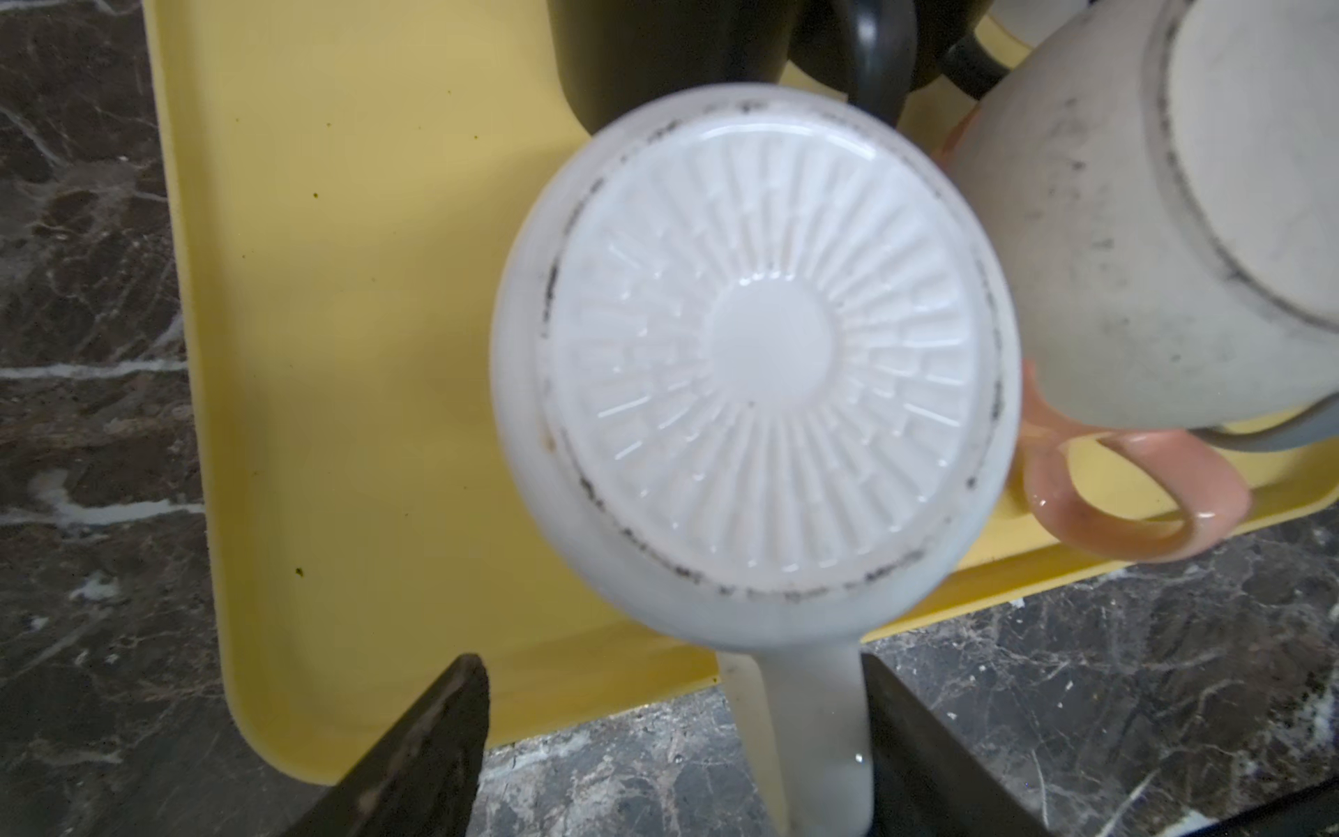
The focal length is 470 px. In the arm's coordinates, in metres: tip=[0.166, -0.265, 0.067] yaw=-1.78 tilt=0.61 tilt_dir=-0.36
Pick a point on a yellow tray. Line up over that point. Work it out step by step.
Yellow tray: at (325, 361)
Where the gripper would land: (639, 615)
Offset right in the image ~ -0.101 m
Offset up in the image ~ 0.076 m
Image right, in the arm's axes = (cos(yaw), sin(yaw)) = (cos(-1.78), sin(-1.78)) = (-0.208, -0.978)
Image up, in the arm's axes = (-sin(yaw), cos(yaw)) = (0.978, -0.208)
Move = offset right * image right + offset up * image up = -0.101 * (-0.208, -0.978) + 0.076 * (0.978, -0.208) = (0.095, 0.083) m
Target = tip + move = (0.166, -0.265) + (0.095, 0.083) = (0.261, -0.182) m
Distance to move = sqrt(0.095**2 + 0.083**2) = 0.126 m
Lined up already (within 0.02 m)? 0.126 >= 0.02, so no
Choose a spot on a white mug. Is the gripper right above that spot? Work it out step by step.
White mug: at (753, 361)
Where the gripper would land: (639, 615)
Offset right in the image ~ 0.011 m
Offset up in the image ~ 0.057 m
Image right, in the arm's axes = (cos(yaw), sin(yaw)) = (cos(-1.78), sin(-1.78)) = (-0.208, -0.978)
Image up, in the arm's axes = (-sin(yaw), cos(yaw)) = (0.978, -0.208)
Move = offset right * image right + offset up * image up = 0.011 * (-0.208, -0.978) + 0.057 * (0.978, -0.208) = (0.053, -0.023) m
Target = tip + move = (0.166, -0.265) + (0.053, -0.023) = (0.219, -0.288) m
Distance to move = sqrt(0.053**2 + (-0.023)**2) = 0.058 m
Lined up (within 0.02 m)? 0.058 >= 0.02, so no
